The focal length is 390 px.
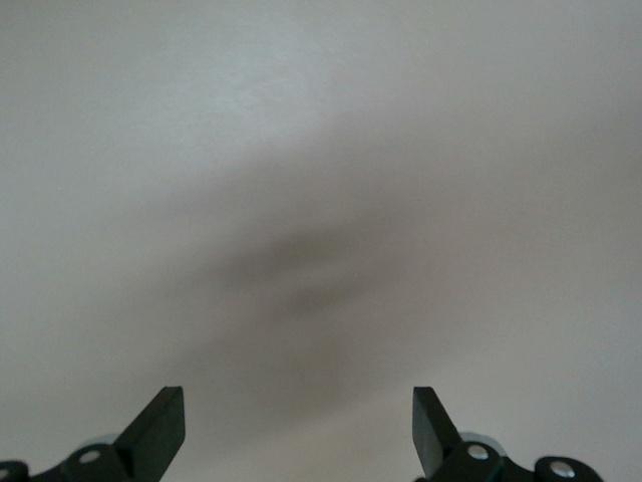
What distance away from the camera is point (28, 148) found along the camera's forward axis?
319 millimetres

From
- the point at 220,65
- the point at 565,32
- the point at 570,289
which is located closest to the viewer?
the point at 220,65

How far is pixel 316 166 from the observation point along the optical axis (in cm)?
35.4

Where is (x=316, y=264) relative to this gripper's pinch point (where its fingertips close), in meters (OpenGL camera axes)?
(0.003, 0.043, -0.219)

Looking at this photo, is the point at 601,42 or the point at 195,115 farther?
the point at 601,42

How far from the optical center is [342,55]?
1.076 ft

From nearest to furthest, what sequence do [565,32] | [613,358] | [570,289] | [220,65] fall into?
[220,65] < [565,32] < [570,289] < [613,358]

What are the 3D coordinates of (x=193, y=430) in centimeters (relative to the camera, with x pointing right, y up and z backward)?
(-14.4, -20.3, -42.4)

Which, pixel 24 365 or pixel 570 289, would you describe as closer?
pixel 24 365

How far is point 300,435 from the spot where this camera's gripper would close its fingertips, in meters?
0.32

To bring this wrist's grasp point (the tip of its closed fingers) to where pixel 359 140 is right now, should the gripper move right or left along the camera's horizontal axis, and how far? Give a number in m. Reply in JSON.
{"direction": "right", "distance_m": 0.042}

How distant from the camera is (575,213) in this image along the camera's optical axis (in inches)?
15.89

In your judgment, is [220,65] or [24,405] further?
[24,405]

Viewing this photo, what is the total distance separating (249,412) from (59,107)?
0.34 meters

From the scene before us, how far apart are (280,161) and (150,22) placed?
5.76 inches

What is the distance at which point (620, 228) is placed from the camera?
0.42 metres

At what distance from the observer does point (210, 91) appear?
32.3cm

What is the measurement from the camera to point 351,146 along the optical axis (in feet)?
1.16

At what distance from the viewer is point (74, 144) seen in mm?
322

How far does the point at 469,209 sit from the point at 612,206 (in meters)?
0.16

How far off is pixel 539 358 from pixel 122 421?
1.553 ft

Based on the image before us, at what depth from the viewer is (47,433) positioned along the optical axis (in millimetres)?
402

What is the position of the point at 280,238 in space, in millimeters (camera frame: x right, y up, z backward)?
(-42, 7, -370)

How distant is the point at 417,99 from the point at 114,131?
0.862ft

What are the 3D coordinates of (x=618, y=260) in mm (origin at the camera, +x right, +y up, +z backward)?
(327, -17, -429)

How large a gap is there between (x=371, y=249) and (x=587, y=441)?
0.41 m

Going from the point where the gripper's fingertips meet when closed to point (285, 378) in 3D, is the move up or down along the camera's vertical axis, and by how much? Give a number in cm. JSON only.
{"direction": "down", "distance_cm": 8.1}
